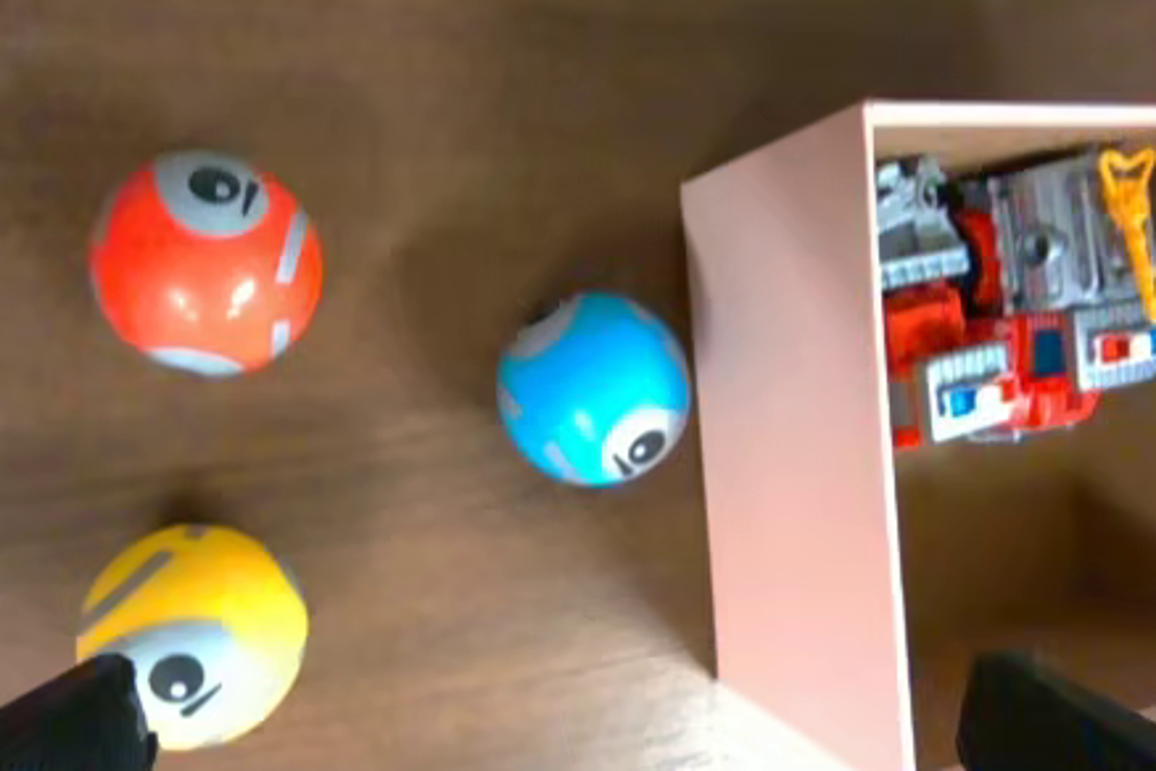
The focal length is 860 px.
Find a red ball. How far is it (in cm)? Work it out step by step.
Position in the image: (204, 249)
Edges: (159, 360), (255, 169)
Span in the image = √((255 - 159)² + (360 - 169)²) = 214 px
Actual span ≈ 5.5 cm
Distance = focal length × actual span / span in the image = 860 × 5.5 / 214 = 22.1 cm
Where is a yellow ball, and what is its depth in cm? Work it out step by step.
Position in the image: (193, 608)
Edges: (122, 552), (273, 708)
Span in the image = √((273 - 122)² + (708 - 552)²) = 217 px
Actual span ≈ 5.6 cm
Distance = focal length × actual span / span in the image = 860 × 5.6 / 217 = 22.2 cm
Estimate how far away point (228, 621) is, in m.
0.21
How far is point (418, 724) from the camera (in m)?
0.29
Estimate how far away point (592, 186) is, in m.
0.30
